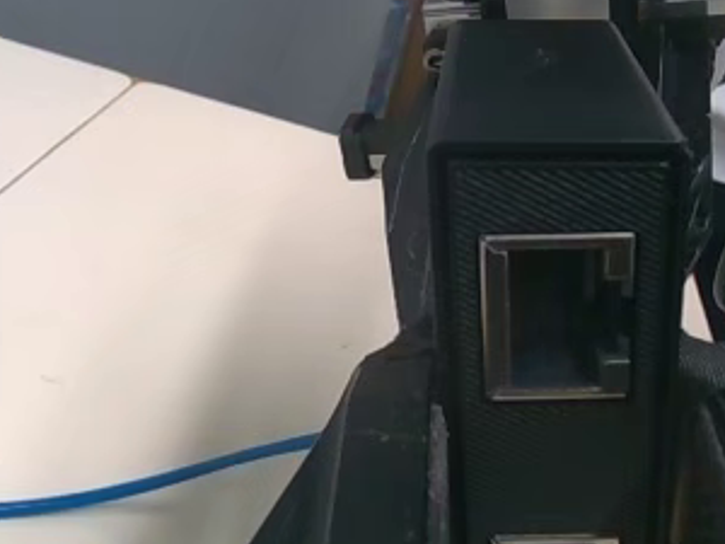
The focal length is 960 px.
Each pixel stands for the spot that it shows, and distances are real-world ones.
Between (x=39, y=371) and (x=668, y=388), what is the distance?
1.087ft

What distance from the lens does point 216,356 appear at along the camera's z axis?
0.406m

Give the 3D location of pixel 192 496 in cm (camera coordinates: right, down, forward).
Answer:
(-5.7, 7.6, 33.1)

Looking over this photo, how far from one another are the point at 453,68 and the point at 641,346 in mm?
39

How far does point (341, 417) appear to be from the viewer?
79 millimetres

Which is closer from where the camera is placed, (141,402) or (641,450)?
(641,450)

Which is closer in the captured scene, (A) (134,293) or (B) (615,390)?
(B) (615,390)

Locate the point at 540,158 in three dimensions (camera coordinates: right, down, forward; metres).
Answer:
(0.014, -0.009, 0.075)

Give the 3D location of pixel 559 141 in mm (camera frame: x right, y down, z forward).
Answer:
(16, -11, 75)

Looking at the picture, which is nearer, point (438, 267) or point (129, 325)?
point (438, 267)

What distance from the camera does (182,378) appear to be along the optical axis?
0.388 meters

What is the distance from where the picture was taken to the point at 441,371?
3.21 inches

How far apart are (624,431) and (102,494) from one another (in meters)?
0.271

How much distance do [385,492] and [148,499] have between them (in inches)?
10.83

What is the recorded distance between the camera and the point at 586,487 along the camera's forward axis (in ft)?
0.266

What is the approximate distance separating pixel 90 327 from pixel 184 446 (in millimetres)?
82

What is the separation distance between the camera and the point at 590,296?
0.077 metres

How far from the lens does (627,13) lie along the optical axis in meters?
0.160

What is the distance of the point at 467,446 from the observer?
0.081m

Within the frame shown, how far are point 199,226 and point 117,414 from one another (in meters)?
0.160

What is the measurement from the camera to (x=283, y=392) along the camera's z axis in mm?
393
